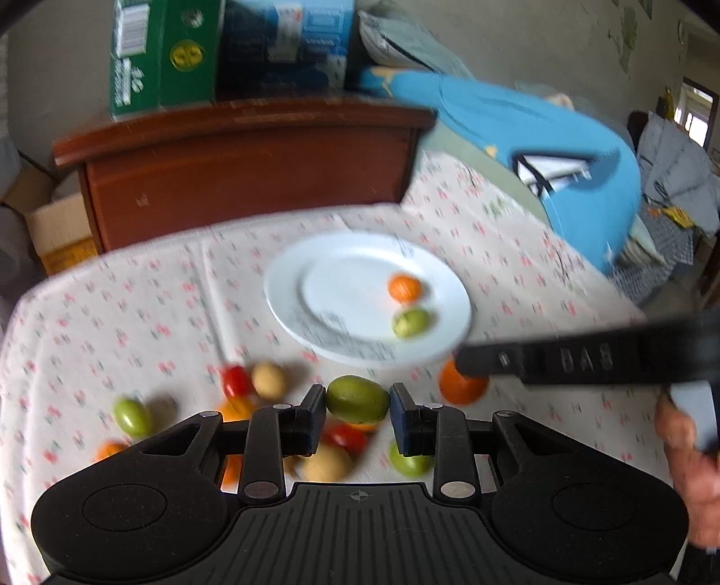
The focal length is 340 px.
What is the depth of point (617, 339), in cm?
8.2
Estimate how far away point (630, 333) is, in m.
0.077
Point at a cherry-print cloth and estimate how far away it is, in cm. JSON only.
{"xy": [146, 321], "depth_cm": 27.2}
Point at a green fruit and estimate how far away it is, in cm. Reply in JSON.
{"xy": [358, 401], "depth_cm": 13.8}
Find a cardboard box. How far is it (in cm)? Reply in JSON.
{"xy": [163, 61], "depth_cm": 21.7}
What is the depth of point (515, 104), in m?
0.316
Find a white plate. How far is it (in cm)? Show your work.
Position in the image: (326, 287)
Endpoints: (265, 296), (470, 303)
Span in the image = √((470 − 265)² + (303 − 296)²) = 205 px
Actual span ≈ 20.4 cm
Depth = focal length × actual span ÷ span in the image = 340 × 20.4 ÷ 205 = 33.8 cm
